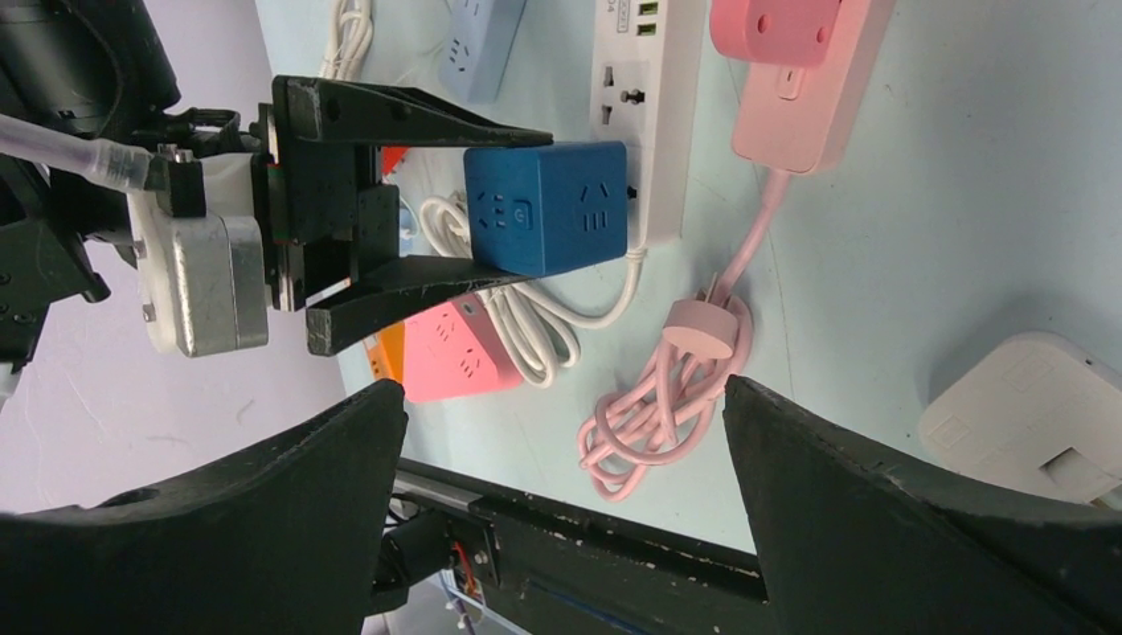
Check this for me: is the blue plastic cube socket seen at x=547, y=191 narrower than 3cm? True or false?

False

Which 3D move takes the white plastic power strip seen at x=652, y=29 to the blue plastic cube socket seen at x=547, y=191, stated as camera left/right, up/down and forward/back distances? Give it in centimeters. Use signs: + is left and down and forward.

(5.1, 8.6, -2.6)

